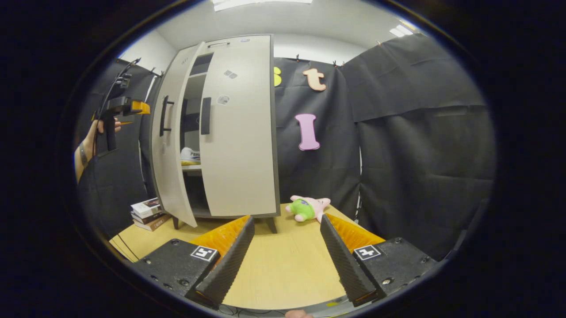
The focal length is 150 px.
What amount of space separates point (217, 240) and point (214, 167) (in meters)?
0.400

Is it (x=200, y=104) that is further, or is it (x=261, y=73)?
(x=200, y=104)

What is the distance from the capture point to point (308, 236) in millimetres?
488

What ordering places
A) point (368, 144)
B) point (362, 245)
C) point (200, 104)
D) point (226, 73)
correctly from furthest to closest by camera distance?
point (368, 144) > point (200, 104) > point (226, 73) > point (362, 245)

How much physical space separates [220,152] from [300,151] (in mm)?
676

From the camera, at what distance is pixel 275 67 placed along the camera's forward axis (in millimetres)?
964

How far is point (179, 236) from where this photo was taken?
1.282ft

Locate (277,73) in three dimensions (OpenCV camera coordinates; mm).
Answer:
(-49, -849, 969)

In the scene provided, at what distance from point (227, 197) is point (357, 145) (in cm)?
106.4

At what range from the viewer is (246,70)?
42.4cm

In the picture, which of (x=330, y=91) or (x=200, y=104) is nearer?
(x=200, y=104)

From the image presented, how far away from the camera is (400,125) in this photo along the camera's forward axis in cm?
63.8

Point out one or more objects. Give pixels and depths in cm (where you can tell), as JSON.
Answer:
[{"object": "wooden table", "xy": [283, 270]}, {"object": "white shoe", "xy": [190, 154], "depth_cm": 45.9}]

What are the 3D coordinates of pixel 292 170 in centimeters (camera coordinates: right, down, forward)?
(6.1, 6.7, 103.0)

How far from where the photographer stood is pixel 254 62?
0.424 meters

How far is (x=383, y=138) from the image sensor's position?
31.65 inches

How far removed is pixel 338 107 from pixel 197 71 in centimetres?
108.5

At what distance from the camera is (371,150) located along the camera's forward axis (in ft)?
3.081
